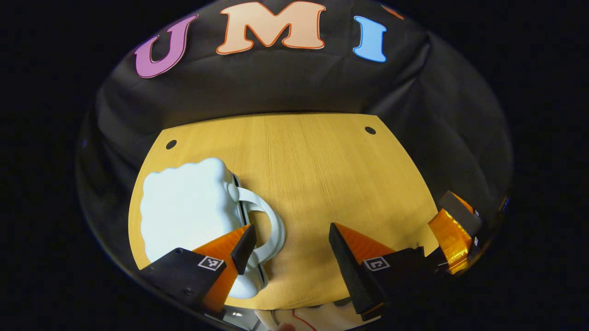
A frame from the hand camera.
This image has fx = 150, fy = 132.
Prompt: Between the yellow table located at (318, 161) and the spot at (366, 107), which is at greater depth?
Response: The spot at (366, 107).

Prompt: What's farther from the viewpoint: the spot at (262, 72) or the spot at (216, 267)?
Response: The spot at (262, 72).

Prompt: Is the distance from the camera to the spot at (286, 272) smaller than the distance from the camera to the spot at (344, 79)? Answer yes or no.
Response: Yes.

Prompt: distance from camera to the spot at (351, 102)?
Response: 568 mm.

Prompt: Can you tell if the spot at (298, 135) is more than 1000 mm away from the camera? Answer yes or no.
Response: No.

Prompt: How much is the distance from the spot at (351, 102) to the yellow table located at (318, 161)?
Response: 391 mm.

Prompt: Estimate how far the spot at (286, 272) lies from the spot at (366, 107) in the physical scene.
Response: 795 mm.

